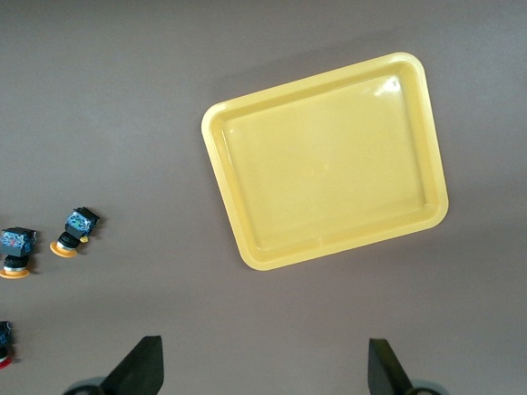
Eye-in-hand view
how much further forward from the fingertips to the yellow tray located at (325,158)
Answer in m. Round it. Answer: Around 0.40m forward.
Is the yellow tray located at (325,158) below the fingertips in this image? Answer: No.
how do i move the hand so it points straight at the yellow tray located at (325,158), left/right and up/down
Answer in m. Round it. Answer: Move the gripper 0.07m to the right and 0.11m up.
